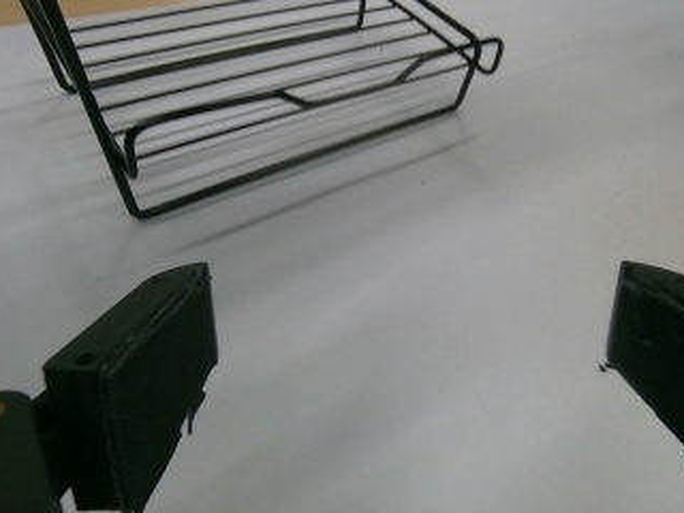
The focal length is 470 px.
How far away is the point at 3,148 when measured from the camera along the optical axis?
229 mm

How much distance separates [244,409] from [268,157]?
0.133 m

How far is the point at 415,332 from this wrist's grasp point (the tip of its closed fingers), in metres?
0.080

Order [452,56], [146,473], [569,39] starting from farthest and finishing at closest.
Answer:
1. [569,39]
2. [452,56]
3. [146,473]

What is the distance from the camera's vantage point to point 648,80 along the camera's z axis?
0.344 m

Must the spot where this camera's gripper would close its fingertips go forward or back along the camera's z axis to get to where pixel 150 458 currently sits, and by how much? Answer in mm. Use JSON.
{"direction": "back", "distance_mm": 42}

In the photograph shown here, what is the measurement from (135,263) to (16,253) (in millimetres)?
48

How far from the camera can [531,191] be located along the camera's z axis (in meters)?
0.250

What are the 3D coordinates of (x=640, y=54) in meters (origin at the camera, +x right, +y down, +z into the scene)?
(0.246, -0.167, 0.369)

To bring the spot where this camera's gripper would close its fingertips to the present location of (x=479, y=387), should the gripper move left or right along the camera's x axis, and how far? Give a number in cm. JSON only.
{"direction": "right", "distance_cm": 3.8}

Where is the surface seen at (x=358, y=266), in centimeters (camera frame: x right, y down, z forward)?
(0.7, 0.4, 20.6)

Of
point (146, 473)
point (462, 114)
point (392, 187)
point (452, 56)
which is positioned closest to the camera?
point (146, 473)

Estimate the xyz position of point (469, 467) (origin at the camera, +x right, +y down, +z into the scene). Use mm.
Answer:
(44, 72, 157)

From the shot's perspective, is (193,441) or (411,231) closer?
(193,441)

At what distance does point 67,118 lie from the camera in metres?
0.247

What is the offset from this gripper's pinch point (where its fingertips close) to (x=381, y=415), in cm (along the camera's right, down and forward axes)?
(0.0, 5.0, 5.3)

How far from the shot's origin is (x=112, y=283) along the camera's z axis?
0.189m

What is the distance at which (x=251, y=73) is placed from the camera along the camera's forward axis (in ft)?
0.949

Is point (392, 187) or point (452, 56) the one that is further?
point (452, 56)

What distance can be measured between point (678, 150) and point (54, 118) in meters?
0.370

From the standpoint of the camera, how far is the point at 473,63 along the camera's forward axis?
0.925ft

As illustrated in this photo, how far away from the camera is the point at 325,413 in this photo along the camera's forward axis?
164 millimetres

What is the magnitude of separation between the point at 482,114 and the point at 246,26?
0.564 feet

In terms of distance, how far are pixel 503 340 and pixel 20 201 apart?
0.219 m

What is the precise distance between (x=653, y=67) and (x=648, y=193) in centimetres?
16.8

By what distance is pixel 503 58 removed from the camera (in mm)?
338

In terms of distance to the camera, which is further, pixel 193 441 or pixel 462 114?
pixel 462 114
